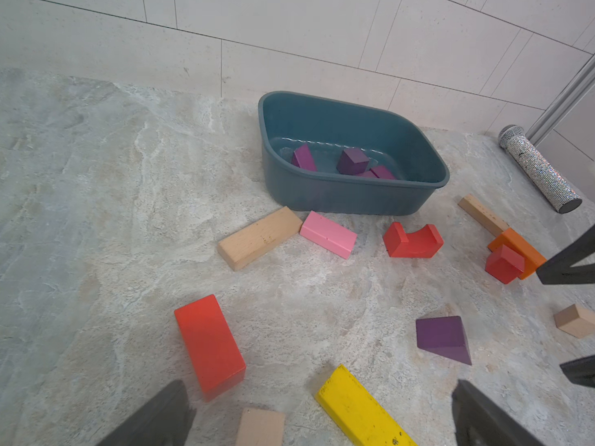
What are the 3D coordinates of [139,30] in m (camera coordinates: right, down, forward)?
(-0.214, -0.249, 0.405)

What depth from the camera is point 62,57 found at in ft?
1.32

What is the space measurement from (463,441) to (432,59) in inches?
23.64

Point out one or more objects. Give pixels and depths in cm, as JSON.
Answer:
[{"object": "red bar", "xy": [209, 344], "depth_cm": 20.5}, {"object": "yellow bar", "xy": [368, 417], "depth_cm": 19.8}, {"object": "purple wedge", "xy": [443, 338], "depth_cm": 25.3}, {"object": "red cube", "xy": [504, 262], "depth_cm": 32.3}]

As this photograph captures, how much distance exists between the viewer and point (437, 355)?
0.837 feet

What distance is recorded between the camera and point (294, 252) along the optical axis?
0.30 meters

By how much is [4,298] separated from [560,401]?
49.3cm

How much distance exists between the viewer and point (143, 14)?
15.48 inches

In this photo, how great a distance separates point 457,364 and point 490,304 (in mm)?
102

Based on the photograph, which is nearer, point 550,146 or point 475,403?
point 475,403

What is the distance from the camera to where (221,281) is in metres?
0.26

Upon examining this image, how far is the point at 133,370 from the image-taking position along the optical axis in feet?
0.67

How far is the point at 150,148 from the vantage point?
0.35 metres

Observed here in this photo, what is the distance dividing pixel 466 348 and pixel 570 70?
0.72m

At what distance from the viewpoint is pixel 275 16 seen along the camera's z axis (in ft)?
1.41

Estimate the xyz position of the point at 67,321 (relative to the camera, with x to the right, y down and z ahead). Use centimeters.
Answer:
(-16.5, 6.7, 21.5)

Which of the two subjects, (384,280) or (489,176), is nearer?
(384,280)

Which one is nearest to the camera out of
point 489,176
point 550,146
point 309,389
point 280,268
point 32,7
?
point 309,389
